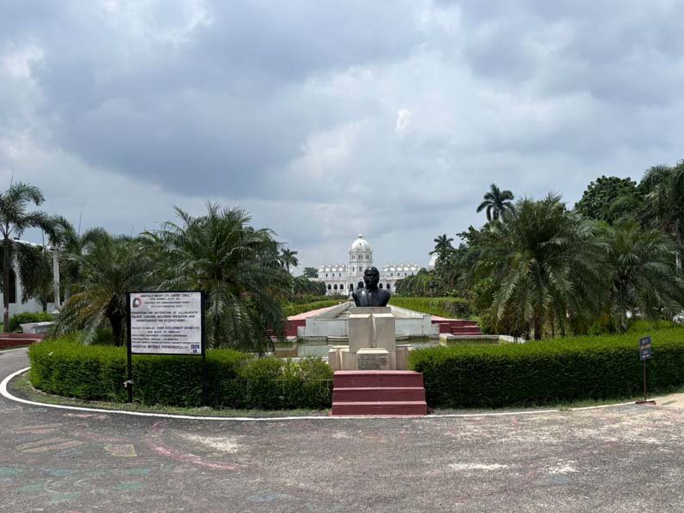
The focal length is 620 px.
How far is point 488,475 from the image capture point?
6.99 m

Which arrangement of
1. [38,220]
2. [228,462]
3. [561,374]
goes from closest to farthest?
[228,462] < [561,374] < [38,220]

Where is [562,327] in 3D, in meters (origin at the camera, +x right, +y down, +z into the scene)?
(5.78, 1.88, 16.34)

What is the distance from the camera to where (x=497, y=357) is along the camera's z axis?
37.2 feet

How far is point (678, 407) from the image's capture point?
35.3 feet

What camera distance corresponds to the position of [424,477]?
22.9ft

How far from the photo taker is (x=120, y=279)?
1637cm

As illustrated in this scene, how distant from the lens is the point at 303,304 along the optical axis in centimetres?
5895

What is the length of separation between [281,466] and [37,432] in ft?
14.3

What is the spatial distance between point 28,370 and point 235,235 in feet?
23.6

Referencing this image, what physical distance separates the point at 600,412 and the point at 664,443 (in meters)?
2.23

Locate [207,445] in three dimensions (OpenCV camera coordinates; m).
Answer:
(-1.86, 2.62, 8.62)

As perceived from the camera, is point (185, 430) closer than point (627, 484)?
No

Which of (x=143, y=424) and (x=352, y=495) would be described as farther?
(x=143, y=424)

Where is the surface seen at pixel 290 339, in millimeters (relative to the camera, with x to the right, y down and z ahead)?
(-2028, 3237, 24430)

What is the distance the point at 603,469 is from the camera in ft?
23.4

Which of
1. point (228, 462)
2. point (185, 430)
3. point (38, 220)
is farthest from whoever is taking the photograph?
point (38, 220)

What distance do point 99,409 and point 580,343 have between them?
358 inches

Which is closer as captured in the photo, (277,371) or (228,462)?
(228,462)

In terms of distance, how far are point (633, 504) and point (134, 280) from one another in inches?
531

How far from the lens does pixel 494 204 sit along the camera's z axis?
64.1 meters

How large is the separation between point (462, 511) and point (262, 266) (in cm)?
1019

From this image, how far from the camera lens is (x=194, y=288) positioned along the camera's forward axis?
14553 mm
